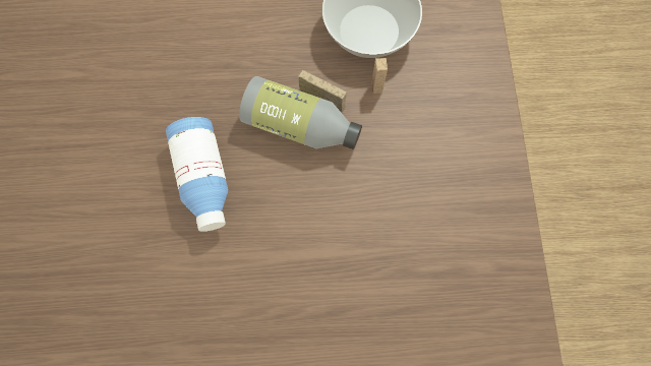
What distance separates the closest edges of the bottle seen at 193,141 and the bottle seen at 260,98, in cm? about 3.3 cm
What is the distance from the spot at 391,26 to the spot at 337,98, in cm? about 14.3 cm
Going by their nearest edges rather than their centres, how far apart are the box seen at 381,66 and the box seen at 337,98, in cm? about 3.9 cm
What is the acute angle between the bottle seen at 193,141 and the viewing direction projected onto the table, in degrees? about 15 degrees
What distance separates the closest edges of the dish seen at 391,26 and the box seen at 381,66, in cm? about 1.2 cm
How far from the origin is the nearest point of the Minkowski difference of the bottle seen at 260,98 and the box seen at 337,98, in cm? about 0.5 cm
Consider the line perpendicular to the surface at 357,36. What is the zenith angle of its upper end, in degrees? about 0 degrees
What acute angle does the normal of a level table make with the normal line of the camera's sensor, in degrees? about 17 degrees
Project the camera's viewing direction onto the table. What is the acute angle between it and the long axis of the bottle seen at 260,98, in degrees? about 68 degrees
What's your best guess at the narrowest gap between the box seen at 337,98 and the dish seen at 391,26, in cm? about 4.9 cm
